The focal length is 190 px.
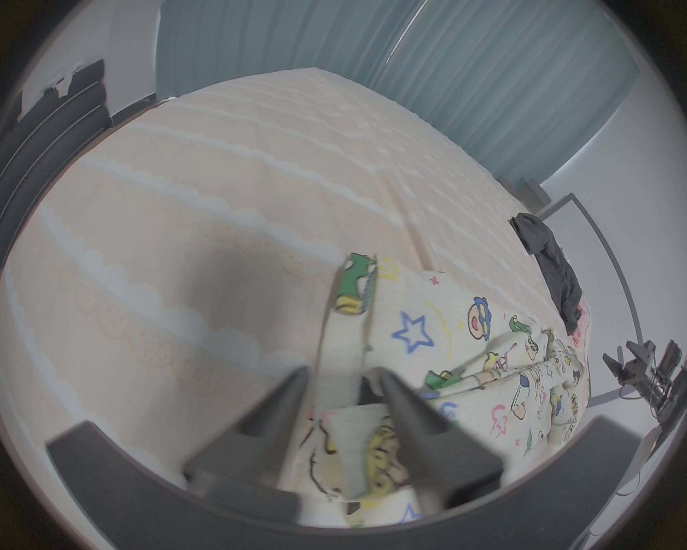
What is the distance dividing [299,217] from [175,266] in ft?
0.294

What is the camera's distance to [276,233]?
0.394 ft

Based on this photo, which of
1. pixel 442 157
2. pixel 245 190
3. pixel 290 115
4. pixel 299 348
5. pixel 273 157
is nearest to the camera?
pixel 299 348

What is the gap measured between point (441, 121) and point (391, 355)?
1.526 meters

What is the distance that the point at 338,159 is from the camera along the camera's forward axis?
195 millimetres

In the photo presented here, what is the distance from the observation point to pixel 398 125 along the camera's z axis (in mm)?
425

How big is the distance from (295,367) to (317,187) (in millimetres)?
146

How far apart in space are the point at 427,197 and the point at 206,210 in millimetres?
265

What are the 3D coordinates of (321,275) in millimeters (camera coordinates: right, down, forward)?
(-14, 0, 119)

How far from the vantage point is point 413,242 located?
17.3 cm

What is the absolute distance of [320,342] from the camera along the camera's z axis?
0.098 meters

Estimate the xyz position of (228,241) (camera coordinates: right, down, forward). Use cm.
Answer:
(-7.1, -2.1, 10.4)

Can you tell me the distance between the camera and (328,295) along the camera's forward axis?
0.114 m

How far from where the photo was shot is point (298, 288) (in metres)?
0.108

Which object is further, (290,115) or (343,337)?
(290,115)

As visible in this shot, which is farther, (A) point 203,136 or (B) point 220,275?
(A) point 203,136

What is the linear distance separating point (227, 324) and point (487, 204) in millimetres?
625

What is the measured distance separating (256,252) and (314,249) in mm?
39

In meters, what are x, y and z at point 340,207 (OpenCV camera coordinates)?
(-0.002, -0.059, 0.157)

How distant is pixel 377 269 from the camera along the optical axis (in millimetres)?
116

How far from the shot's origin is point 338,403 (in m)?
0.083

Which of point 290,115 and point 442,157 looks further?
point 442,157

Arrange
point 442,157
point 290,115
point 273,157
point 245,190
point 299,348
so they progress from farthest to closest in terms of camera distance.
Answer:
point 442,157 → point 290,115 → point 273,157 → point 245,190 → point 299,348
